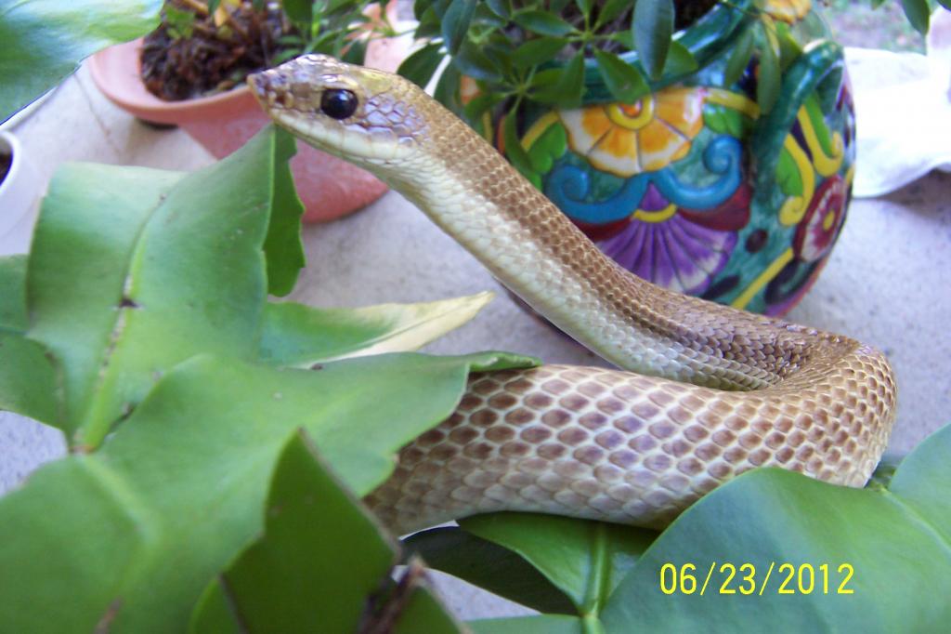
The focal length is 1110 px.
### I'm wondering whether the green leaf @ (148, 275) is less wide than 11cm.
yes

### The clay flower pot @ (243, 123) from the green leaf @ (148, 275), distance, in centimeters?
33.8

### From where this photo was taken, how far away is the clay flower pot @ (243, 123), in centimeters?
58.7

